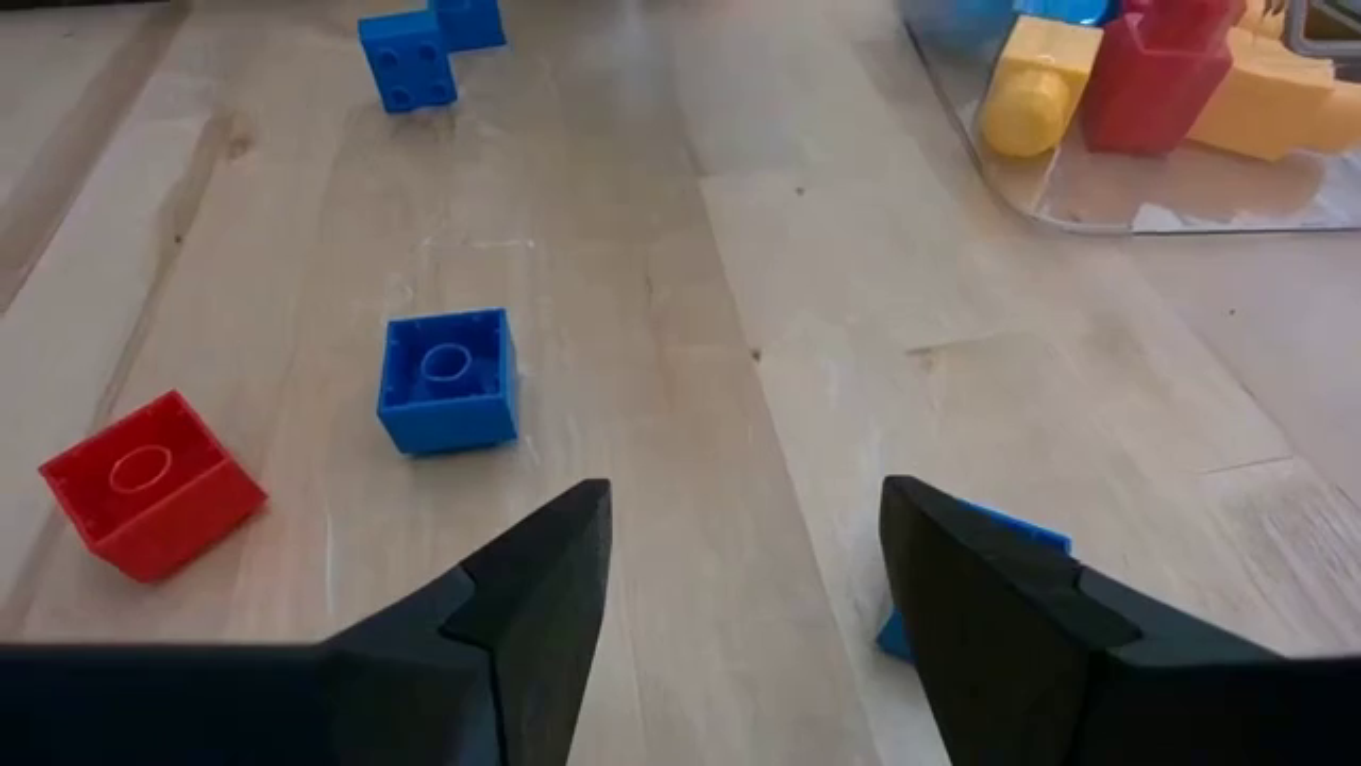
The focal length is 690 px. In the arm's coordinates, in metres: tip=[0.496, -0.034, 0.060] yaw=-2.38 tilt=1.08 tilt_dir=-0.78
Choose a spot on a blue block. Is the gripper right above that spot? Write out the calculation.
Blue block: pixel (449, 379)
Where the gripper would land: (743, 649)
Offset right in the image: about -0.072 m
Offset up in the image: about 0.059 m
Image right, in the arm's axes = (cos(yaw), sin(yaw)) = (cos(-2.38), sin(-2.38)) = (-0.724, -0.690)
Image up, in the arm's axes = (-sin(yaw), cos(yaw)) = (0.690, -0.724)
Move = offset right * image right + offset up * image up = -0.072 * (-0.724, -0.690) + 0.059 * (0.690, -0.724) = (0.093, 0.007) m
Target = tip + move = (0.496, -0.034) + (0.093, 0.007) = (0.589, -0.027) m
Distance to move = sqrt(0.093^2 + 0.007^2) = 0.093 m
Lined up (within 0.02 m)? 0.093 >= 0.02, so no
